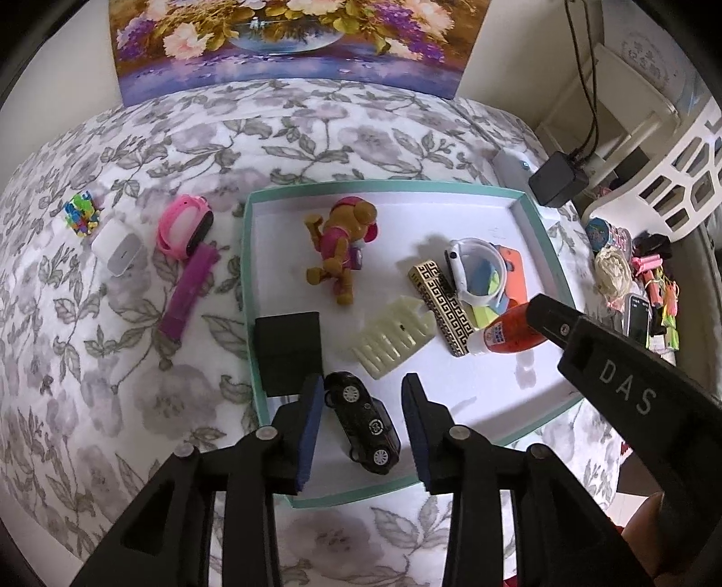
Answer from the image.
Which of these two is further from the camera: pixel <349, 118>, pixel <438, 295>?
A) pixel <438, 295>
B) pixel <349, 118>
B)
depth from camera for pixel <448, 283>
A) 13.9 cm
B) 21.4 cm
B)
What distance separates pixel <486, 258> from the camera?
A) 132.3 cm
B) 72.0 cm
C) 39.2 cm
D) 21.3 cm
D)
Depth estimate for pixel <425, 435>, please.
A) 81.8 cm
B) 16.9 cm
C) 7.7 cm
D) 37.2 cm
C)
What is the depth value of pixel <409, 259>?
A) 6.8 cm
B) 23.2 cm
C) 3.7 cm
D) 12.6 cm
B)
